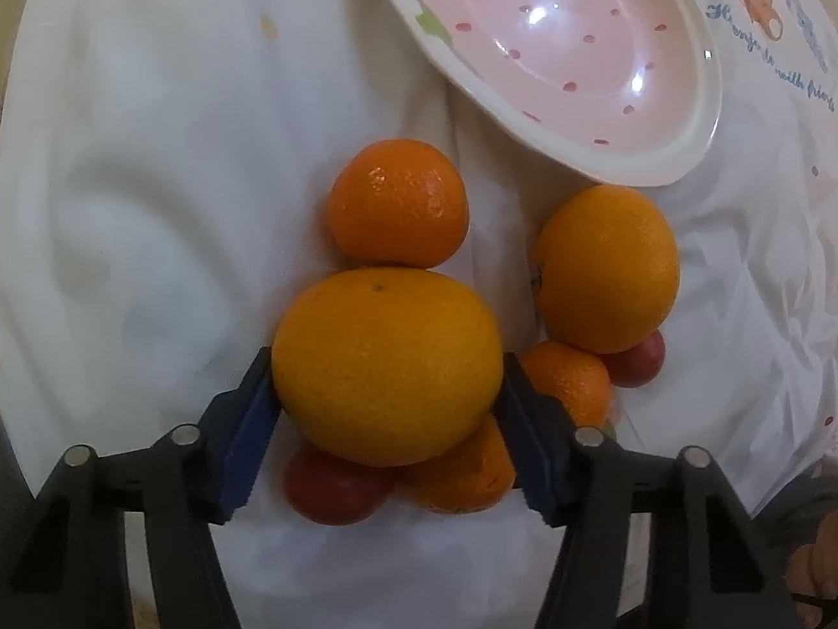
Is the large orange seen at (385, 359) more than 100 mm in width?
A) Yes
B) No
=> B
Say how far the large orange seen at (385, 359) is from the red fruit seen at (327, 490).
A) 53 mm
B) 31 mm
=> A
